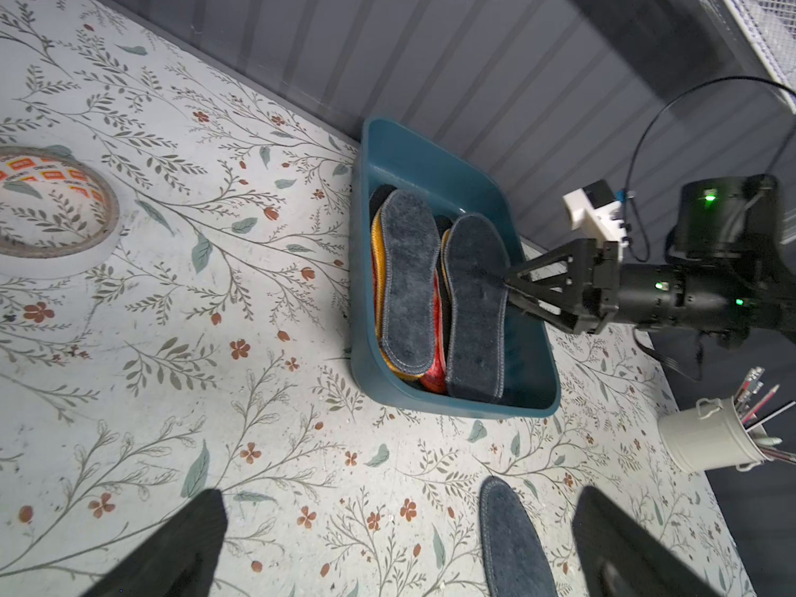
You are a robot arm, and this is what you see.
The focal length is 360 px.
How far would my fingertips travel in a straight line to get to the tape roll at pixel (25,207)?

33.7 centimeters

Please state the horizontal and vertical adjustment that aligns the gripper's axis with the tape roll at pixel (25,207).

27.1 centimeters left, 3.1 centimeters up

